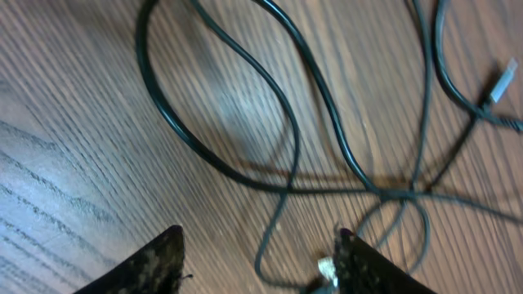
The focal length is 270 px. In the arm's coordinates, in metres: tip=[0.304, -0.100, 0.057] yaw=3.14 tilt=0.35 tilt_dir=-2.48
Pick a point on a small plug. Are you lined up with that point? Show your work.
Small plug: at (505, 78)
Going straight down, the gripper lands at: (229, 178)
Error right in the picture ≈ 0.200 m
Error up in the picture ≈ 0.060 m
Picture right, in the arm's axes = (cos(yaw), sin(yaw)) = (cos(3.14), sin(3.14)) = (-1.000, 0.002)
Picture up, in the arm's axes = (-sin(yaw), cos(yaw)) = (-0.002, -1.000)
Move = error right * picture right + error up * picture up = 0.200 * (-1.000, 0.002) + 0.060 * (-0.002, -1.000) = (-0.200, -0.060) m
Target = tip + move = (0.304, -0.100) + (-0.200, -0.060) = (0.104, -0.160) m
Length of the move = sqrt((-0.200)^2 + (-0.060)^2) = 0.209 m
Lined up (within 0.02 m)? 0.209 >= 0.02, so no
